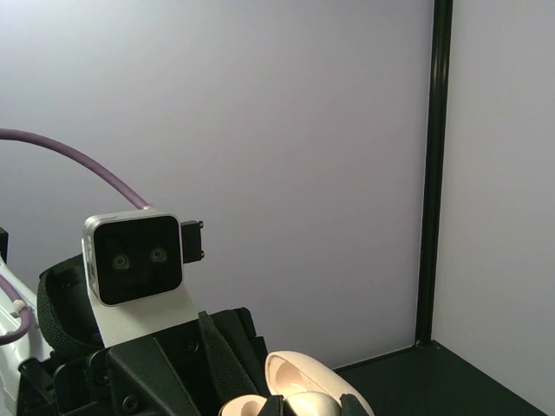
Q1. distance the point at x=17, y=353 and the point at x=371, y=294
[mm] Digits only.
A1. 714

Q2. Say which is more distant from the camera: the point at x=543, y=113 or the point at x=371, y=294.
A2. point at x=371, y=294

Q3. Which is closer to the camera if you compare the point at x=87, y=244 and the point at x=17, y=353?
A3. point at x=87, y=244

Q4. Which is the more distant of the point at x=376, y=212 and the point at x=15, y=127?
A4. point at x=376, y=212

